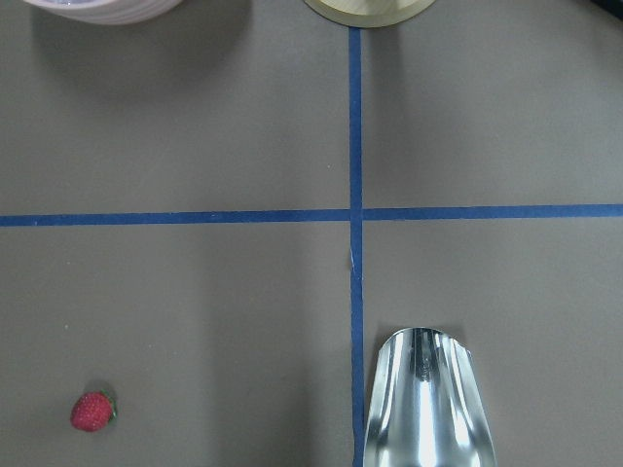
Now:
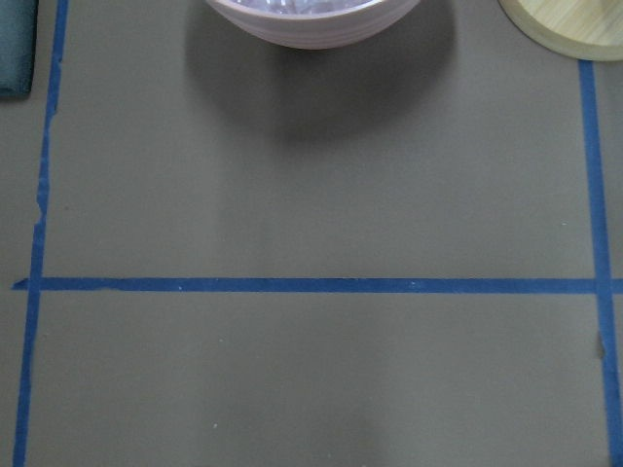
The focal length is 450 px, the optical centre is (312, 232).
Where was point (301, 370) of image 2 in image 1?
[129, 283]
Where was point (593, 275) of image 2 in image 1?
[348, 206]
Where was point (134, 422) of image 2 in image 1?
[8, 325]
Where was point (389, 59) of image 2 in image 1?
[197, 29]
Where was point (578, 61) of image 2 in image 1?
[349, 28]
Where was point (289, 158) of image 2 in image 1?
[118, 115]
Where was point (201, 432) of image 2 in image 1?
[56, 331]
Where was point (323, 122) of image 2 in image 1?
[144, 84]
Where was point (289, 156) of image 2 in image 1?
[118, 113]
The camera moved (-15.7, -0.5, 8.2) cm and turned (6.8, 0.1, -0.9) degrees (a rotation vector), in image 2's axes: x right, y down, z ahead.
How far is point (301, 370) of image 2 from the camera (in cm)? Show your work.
In image 1: (129, 283)
Lens distortion: small
Corrected for the turn = (129, 283) rotated by (-6.8, -0.1, 0.9) degrees = (123, 335)
Parallax in x = 123 - 301 = -178 px
Pixels from centre = 123 - 312 = -189 px
Depth = (focal length * move right - pixels from centre * move ahead) / parallax = (450 * (-15.7) - (-189) * 8.2) / (-178) = (-7065 - (-1549.8)) / (-178) = -5515.2 / (-178) = 31.0 cm
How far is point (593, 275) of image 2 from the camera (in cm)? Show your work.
In image 1: (348, 206)
Lens distortion: small
Corrected for the turn = (348, 206) rotated by (-6.8, -0.1, 0.9) degrees = (347, 260)
Parallax in x = 347 - 593 = -246 px
Pixels from centre = 347 - 312 = 35 px
Depth = (focal length * move right - pixels from centre * move ahead) / parallax = (450 * (-15.7) - 35 * 8.2) / (-246) = (-7065 - 287) / (-246) = -7352 / (-246) = 29.9 cm
